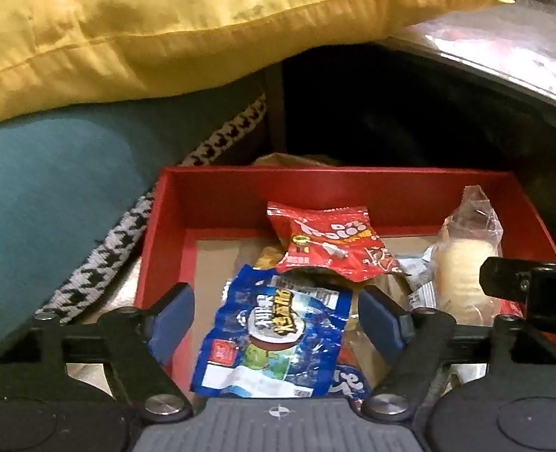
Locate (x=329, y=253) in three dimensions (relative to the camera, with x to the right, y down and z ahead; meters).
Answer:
(0.030, 0.016, 0.219)

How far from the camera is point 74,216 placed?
8.38 inches

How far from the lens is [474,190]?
0.723 ft

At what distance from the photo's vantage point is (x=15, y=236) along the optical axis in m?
0.184

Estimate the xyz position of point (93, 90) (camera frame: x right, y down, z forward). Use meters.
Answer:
(-0.112, -0.081, 0.201)

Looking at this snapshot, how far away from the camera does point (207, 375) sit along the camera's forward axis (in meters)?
0.179

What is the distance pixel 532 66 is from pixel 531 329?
0.242m

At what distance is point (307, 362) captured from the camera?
0.178 meters

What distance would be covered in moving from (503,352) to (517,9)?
1.445 feet

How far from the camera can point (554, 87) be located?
20.7cm

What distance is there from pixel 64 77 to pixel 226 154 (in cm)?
16.7

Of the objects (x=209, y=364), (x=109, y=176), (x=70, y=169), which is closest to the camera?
(x=209, y=364)

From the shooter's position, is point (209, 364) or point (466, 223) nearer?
point (209, 364)

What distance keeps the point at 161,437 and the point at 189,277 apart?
23.1 centimetres

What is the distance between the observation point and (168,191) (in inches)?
10.09

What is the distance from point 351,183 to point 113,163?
170mm

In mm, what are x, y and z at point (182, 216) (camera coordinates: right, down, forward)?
(-75, -7, 292)

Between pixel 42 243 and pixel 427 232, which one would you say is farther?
pixel 427 232

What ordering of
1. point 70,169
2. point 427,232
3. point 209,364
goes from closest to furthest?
point 209,364 < point 70,169 < point 427,232

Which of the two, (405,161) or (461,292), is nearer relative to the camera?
(461,292)

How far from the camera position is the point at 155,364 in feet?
0.249

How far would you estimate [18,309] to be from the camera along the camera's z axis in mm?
188

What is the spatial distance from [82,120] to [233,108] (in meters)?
0.143
